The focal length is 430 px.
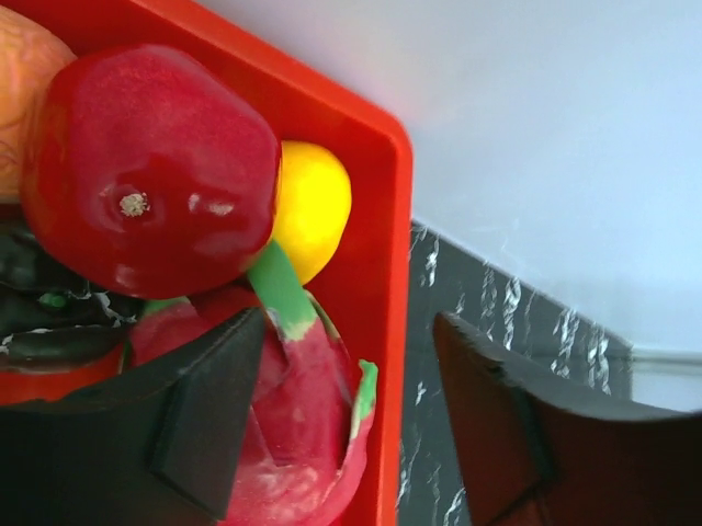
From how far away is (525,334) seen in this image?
0.446m

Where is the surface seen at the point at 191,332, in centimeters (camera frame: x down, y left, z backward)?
(2.3, 5.6, -14.7)

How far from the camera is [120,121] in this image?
11.9 cm

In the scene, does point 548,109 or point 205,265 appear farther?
point 548,109

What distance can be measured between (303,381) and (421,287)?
211 mm

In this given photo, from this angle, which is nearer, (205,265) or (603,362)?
(205,265)

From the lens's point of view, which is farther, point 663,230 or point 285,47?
point 663,230

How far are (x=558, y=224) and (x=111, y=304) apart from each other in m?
0.290

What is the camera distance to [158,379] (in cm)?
8.2

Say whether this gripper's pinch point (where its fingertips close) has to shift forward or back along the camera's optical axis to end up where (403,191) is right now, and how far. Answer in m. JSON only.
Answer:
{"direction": "forward", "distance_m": 0.071}

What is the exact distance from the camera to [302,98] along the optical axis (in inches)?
7.51

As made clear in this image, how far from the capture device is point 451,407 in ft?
0.392

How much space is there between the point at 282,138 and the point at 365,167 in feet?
0.148

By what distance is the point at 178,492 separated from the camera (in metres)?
0.078

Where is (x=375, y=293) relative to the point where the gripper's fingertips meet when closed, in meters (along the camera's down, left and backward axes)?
(-0.006, -0.013, -0.063)

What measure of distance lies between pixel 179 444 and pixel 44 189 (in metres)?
0.087

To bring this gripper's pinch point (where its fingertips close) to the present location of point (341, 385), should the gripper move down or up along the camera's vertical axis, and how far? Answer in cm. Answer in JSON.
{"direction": "down", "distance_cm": 2.4}

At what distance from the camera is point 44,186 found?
119mm

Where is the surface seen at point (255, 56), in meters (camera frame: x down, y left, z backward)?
(-0.085, 0.040, -0.172)

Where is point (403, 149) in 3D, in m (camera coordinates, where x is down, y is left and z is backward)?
(-0.061, -0.026, -0.221)

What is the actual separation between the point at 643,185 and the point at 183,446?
0.270m

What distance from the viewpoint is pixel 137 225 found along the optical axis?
0.122 metres

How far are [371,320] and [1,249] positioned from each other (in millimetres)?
147

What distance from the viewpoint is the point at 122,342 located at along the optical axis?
15.8cm

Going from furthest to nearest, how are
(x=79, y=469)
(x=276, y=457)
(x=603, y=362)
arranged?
(x=603, y=362) > (x=276, y=457) > (x=79, y=469)

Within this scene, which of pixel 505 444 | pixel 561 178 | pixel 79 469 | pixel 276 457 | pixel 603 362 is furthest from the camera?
pixel 603 362

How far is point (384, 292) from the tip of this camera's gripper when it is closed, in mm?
63
